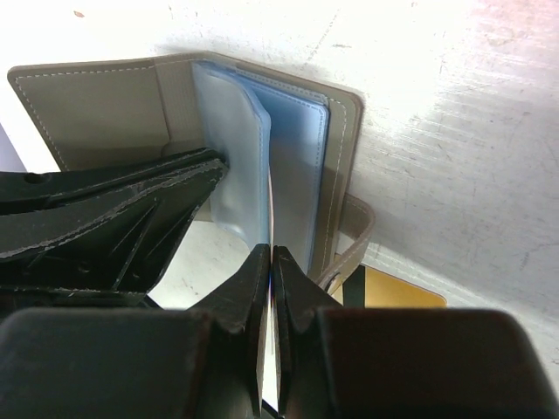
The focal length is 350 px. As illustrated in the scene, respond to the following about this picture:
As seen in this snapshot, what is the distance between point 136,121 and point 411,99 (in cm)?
12.3

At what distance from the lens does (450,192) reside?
4.47 inches

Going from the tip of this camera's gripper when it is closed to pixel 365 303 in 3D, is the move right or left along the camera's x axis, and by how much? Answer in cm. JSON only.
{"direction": "right", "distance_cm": 4.7}

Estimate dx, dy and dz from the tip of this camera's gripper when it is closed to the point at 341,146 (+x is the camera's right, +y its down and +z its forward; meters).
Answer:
(0.027, -0.042, -0.018)

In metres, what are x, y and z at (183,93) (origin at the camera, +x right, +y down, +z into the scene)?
(-0.044, -0.053, 0.160)

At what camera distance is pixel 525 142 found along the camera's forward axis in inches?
3.64

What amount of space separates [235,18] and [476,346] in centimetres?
14.0

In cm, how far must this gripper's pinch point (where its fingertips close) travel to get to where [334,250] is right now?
3.5

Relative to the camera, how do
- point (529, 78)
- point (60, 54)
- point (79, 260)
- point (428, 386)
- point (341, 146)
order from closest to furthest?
point (428, 386)
point (529, 78)
point (341, 146)
point (79, 260)
point (60, 54)

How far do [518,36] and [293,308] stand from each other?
8.5 centimetres

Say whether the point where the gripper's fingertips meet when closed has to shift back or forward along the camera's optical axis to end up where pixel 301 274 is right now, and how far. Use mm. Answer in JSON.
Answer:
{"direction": "back", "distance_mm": 45}

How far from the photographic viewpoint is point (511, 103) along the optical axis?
90 mm

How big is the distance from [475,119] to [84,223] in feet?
0.470

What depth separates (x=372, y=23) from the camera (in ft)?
0.335

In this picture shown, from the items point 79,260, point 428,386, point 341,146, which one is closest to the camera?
point 428,386

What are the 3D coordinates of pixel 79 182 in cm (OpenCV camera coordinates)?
(-8.6, -1.1, 14.8)

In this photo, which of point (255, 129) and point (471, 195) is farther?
point (255, 129)

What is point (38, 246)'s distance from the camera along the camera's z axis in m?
0.125

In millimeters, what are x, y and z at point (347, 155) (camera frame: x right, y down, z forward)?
(27, -20, 132)

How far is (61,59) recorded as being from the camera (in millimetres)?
260

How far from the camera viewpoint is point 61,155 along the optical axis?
0.549 feet

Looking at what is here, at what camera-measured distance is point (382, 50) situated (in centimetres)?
10.5

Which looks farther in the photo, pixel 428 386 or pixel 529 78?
pixel 529 78

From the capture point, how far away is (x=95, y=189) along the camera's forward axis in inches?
5.85

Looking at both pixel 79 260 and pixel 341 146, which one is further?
pixel 79 260

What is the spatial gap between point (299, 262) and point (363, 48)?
111 mm

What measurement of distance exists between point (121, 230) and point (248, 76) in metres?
0.090
